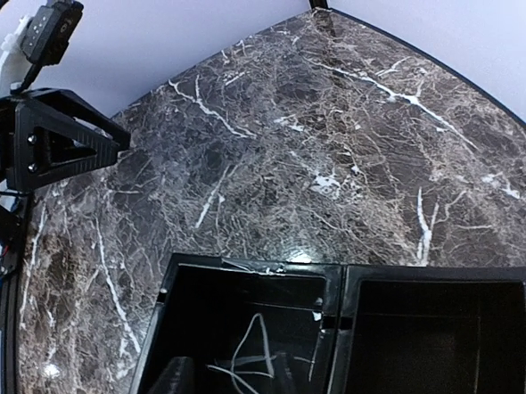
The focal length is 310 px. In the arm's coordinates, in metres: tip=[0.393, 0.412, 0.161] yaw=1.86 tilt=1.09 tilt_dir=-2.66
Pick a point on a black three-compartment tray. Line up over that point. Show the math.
Black three-compartment tray: pixel (398, 347)
Going straight down, the gripper lands at: (299, 385)
Gap right in the picture ≈ 0.077 m
Gap up in the picture ≈ 0.018 m
Picture right, in the arm's axes = (cos(yaw), sin(yaw)) = (cos(1.86), sin(1.86)) = (-0.285, 0.958)
Picture up, in the arm's axes = (-sin(yaw), cos(yaw)) = (-0.958, -0.285)
Move = gap right * picture right + gap up * picture up = 0.077 * (-0.285, 0.958) + 0.018 * (-0.958, -0.285) = (-0.039, 0.069) m
Goal = tip + move = (0.393, 0.412) + (-0.039, 0.069) = (0.354, 0.481) m
Distance to move = sqrt((-0.039)^2 + 0.069^2) = 0.079 m
Lined up before the move (within 0.02 m)? 0.079 >= 0.02, so no
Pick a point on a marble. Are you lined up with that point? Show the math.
Marble: pixel (315, 143)
Going straight down, the gripper lands at: (299, 385)
Gap right in the picture ≈ 0.046 m
Gap up in the picture ≈ 0.241 m
Picture right, in the arm's axes = (cos(yaw), sin(yaw)) = (cos(1.86), sin(1.86)) = (-0.285, 0.958)
Picture up, in the arm's axes = (-sin(yaw), cos(yaw)) = (-0.958, -0.285)
Move = gap right * picture right + gap up * picture up = 0.046 * (-0.285, 0.958) + 0.241 * (-0.958, -0.285) = (-0.244, -0.025) m
Goal = tip + move = (0.393, 0.412) + (-0.244, -0.025) = (0.149, 0.387) m
Distance to move = sqrt((-0.244)^2 + (-0.025)^2) = 0.245 m
Lined up (within 0.02 m)? 0.245 >= 0.02, so no
